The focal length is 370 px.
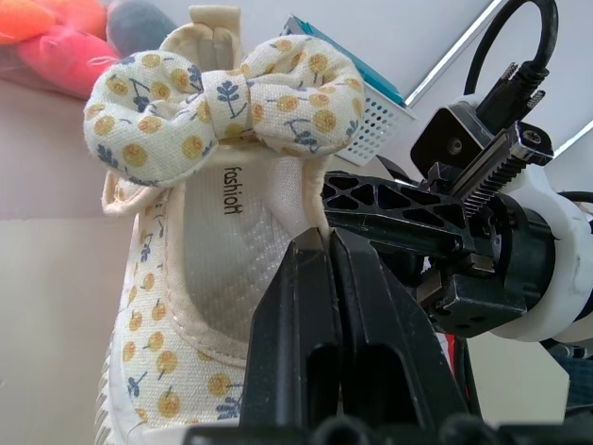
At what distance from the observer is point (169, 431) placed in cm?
9.2

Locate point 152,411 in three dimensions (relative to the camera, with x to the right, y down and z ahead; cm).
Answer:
(-3.9, 5.1, 9.9)

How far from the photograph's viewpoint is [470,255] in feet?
0.429

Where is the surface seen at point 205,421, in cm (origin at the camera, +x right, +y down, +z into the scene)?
(-2.3, 5.1, 9.4)

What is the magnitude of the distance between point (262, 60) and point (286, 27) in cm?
56.1

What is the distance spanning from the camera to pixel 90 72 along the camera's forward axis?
0.286m

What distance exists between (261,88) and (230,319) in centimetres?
6.7

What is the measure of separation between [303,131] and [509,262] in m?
0.099

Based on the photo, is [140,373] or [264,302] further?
[140,373]

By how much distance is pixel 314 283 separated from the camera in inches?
2.72

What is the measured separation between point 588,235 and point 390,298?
0.120 m

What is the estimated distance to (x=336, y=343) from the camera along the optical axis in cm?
6.0

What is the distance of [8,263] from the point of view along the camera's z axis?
0.643ft

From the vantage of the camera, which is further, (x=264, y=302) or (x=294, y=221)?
(x=294, y=221)

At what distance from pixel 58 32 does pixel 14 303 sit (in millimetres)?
202

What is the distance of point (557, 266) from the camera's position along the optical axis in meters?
0.141

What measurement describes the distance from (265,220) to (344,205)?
0.028 meters

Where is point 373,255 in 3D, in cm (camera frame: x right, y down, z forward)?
(1.6, 0.7, 7.7)

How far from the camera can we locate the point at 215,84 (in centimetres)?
8.1

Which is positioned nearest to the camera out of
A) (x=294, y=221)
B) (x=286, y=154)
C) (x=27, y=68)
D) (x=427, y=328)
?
(x=427, y=328)

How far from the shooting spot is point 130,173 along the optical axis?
0.239 ft

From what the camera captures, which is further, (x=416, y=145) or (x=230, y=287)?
(x=416, y=145)

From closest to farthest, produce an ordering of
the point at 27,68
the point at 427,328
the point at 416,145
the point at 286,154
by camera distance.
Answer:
1. the point at 427,328
2. the point at 286,154
3. the point at 416,145
4. the point at 27,68
